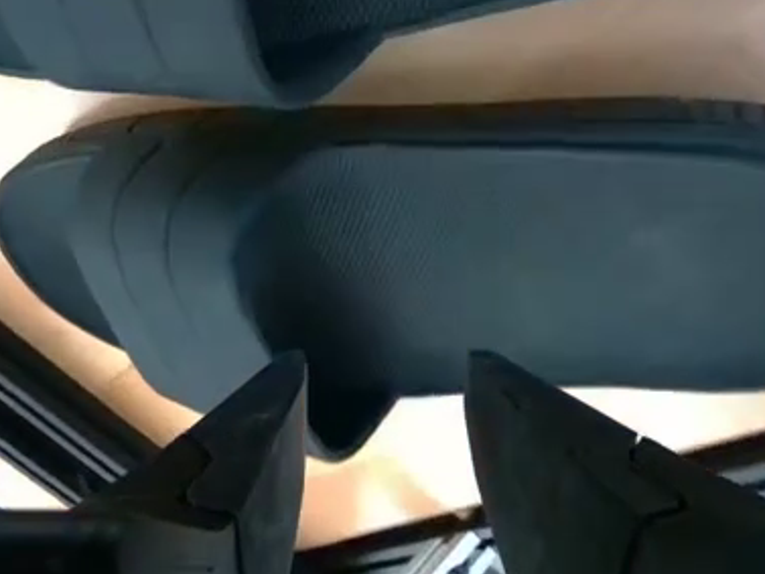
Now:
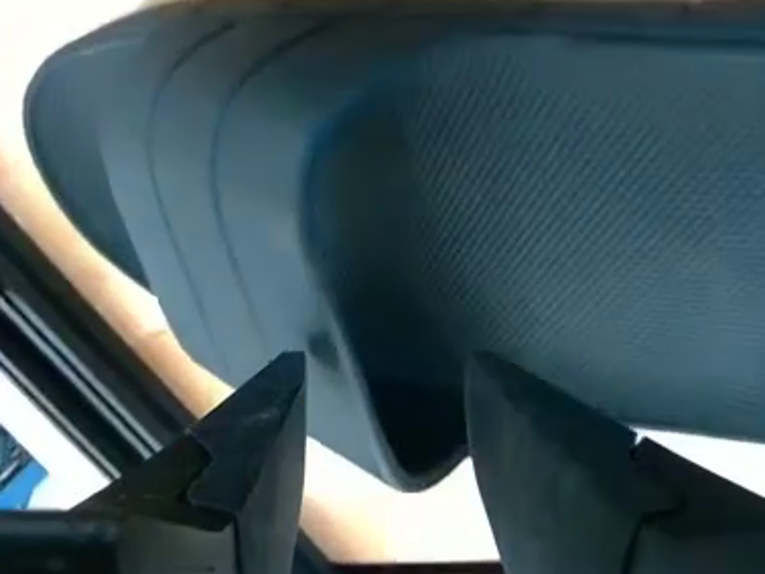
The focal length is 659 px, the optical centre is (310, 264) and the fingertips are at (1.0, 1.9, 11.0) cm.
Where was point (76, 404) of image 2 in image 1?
[46, 450]
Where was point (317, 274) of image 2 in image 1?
[252, 322]
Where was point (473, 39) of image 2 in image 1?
[332, 143]
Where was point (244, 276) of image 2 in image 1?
[193, 325]
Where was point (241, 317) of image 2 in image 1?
[193, 355]
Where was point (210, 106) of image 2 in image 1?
[153, 208]
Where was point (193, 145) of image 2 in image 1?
[144, 237]
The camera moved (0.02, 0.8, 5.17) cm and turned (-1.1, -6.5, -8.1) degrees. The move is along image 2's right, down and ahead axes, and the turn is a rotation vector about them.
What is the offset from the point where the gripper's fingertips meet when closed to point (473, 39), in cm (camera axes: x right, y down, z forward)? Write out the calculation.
Same point in image 1: (332, 143)
Lens distortion: small
Without the rotation = (332, 143) rotated by (1.1, 6.5, 8.1) degrees = (426, 138)
Parallax in y = 138 - 39 = 99 px
Pixels from centre = 138 - 264 = -126 px
Depth = (focal length * move down - pixels from centre * move ahead) / parallax = (659 * 0.8 - (-126) * 5.17) / 99 = (527.2 - (-651.42)) / 99 = 1178.62 / 99 = 11.9 cm
Right of the camera = (x - centre x) * depth / focal length = (473 - 310) * 11.9 / 659 = 2.9 cm
Down from the camera = (y - centre y) * depth / focal length = (39 - 264) * 11.9 / 659 = -4.1 cm
Offset = (right, down, depth) - fingertips = (2.9, -4.1, 11.9) - (1.0, 1.9, 11.0) = (1.9, -6.0, 0.9) cm
Between the fingers? no
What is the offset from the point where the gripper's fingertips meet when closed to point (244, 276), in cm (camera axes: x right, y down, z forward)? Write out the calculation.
Same point in image 1: (193, 325)
Lens distortion: small
Without the rotation = (193, 325) rotated by (1.1, 6.5, 8.1) degrees = (262, 300)
Parallax in y = 300 - 276 = 24 px
Pixels from centre = 300 - 264 = 36 px
Depth = (focal length * move down - pixels from centre * move ahead) / parallax = (659 * 0.8 - 36 * 5.17) / 24 = (527.2 - 186.12) / 24 = 341.08 / 24 = 14.2 cm
Right of the camera = (x - centre x) * depth / focal length = (244 - 310) * 14.2 / 659 = -1.4 cm
Down from the camera = (y - centre y) * depth / focal length = (276 - 264) * 14.2 / 659 = 0.3 cm
Offset = (right, down, depth) - fingertips = (-1.4, 0.3, 14.2) - (1.0, 1.9, 11.0) = (-2.4, -1.6, 3.2) cm
Between the fingers? no
